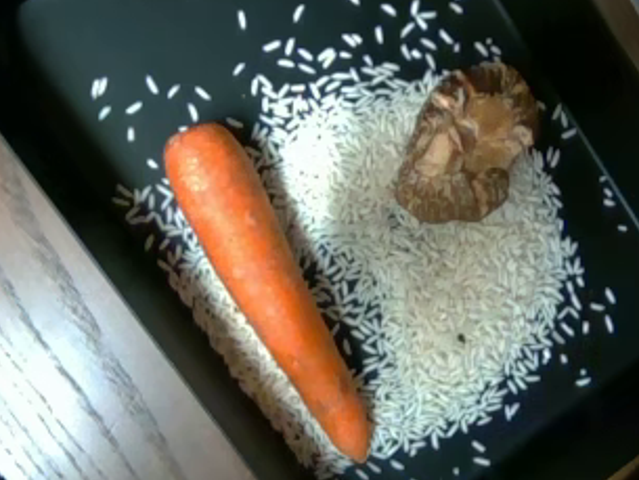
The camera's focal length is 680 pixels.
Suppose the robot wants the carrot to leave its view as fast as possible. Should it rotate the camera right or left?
Right
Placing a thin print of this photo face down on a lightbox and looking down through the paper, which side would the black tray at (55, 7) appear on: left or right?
Right
